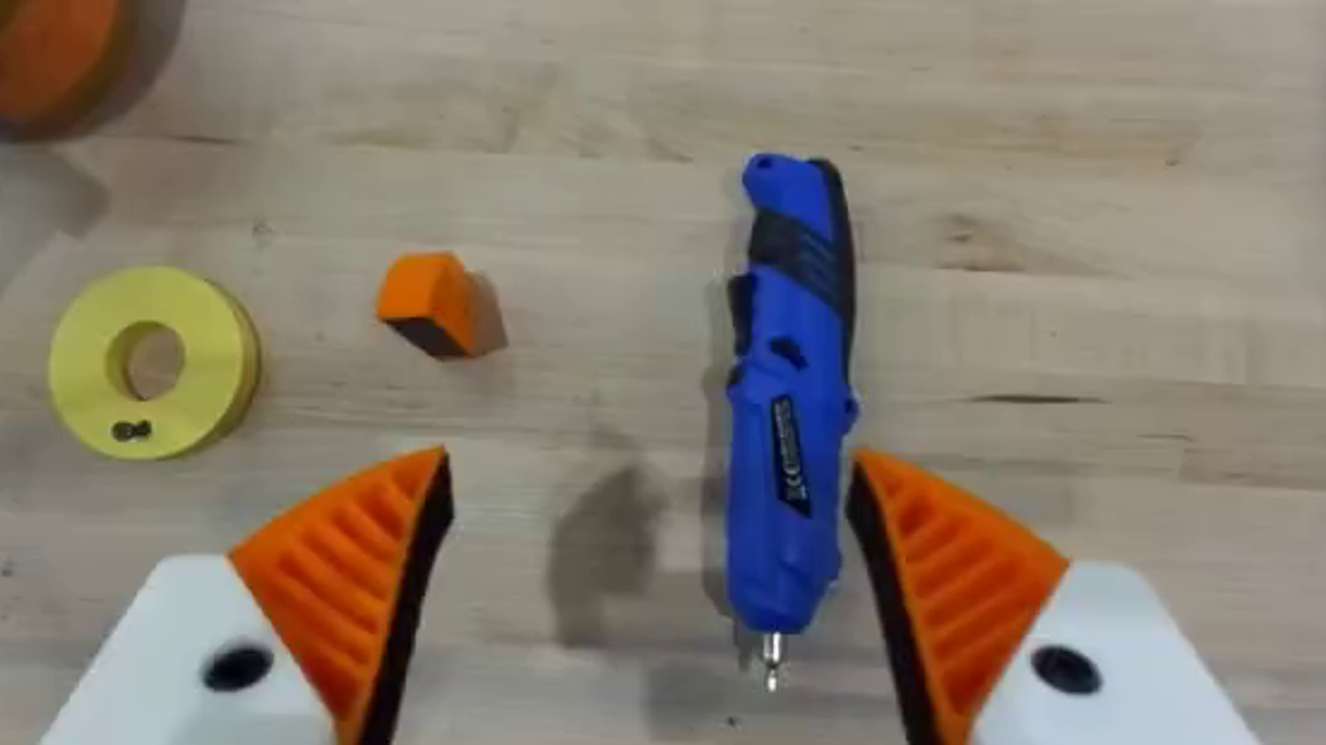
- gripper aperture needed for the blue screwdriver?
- 5.1 centimeters
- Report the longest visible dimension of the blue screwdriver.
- 19.8 centimeters
